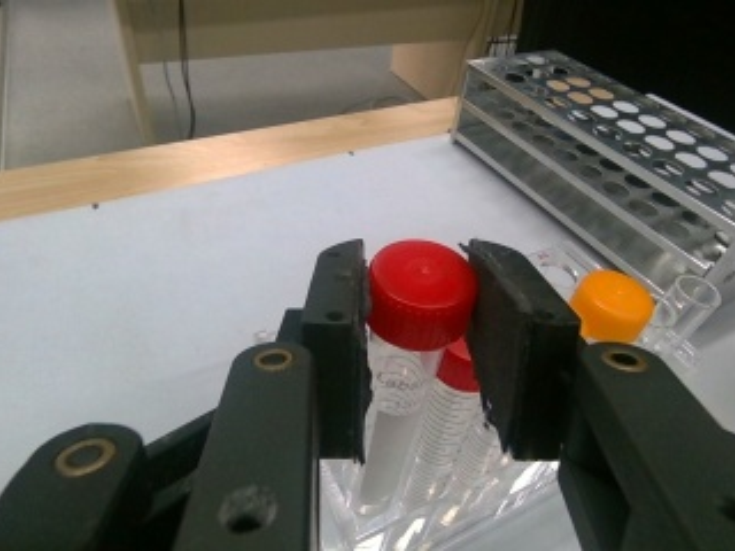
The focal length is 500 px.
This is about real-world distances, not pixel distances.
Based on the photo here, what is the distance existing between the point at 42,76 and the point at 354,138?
7.079 ft

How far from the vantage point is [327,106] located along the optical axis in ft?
6.753

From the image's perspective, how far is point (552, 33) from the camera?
4.546ft

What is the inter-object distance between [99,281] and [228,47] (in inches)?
52.47

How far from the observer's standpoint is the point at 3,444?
0.216 metres

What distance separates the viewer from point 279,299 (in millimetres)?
293

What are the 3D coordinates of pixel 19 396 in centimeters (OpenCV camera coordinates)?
(-16.4, 5.7, 23.3)

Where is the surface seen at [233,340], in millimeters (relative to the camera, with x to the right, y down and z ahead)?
(-72, 35, 268)

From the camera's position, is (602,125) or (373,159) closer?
(602,125)

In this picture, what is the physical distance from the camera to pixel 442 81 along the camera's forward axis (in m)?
2.110

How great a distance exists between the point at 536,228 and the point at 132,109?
194.2cm

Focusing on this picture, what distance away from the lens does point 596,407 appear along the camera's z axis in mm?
66

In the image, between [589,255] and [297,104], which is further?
[297,104]

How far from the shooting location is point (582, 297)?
0.141 meters

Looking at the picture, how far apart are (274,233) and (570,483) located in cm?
28.5

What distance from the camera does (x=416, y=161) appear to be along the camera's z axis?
423 millimetres

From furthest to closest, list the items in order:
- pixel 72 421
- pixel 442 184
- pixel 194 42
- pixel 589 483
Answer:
pixel 194 42, pixel 442 184, pixel 72 421, pixel 589 483
